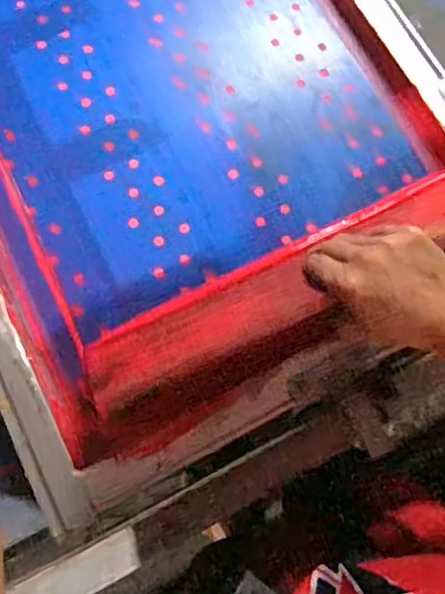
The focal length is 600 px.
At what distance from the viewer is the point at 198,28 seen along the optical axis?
25.07 inches

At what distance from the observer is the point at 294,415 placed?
0.552m

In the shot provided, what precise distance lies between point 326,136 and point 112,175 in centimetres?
22.4

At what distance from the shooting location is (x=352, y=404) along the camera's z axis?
54.0 cm

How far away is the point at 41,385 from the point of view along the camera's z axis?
55.0cm

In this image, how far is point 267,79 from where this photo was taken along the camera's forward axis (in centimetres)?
63.0

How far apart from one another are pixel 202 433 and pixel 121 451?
7.3cm

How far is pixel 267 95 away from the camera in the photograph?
2.057 ft

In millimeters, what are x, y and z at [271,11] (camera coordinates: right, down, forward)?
(53, -316, 643)

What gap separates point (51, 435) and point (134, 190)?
0.244 metres

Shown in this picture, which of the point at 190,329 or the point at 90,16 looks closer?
the point at 190,329

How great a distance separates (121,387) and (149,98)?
12.29 inches

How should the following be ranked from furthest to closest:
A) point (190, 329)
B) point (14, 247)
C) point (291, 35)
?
point (291, 35)
point (14, 247)
point (190, 329)

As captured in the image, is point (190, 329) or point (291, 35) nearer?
point (190, 329)

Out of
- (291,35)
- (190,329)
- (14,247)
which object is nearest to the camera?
(190,329)

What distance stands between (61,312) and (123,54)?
0.285m

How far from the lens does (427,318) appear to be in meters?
0.475

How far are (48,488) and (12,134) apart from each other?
0.347 meters

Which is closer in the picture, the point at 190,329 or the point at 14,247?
the point at 190,329

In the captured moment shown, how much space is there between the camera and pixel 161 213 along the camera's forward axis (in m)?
0.597

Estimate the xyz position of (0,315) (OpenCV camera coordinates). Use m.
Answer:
(-0.203, 0.016, 0.545)

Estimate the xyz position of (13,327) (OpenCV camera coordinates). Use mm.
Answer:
(-191, 27, 547)

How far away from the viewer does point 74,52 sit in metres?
0.624
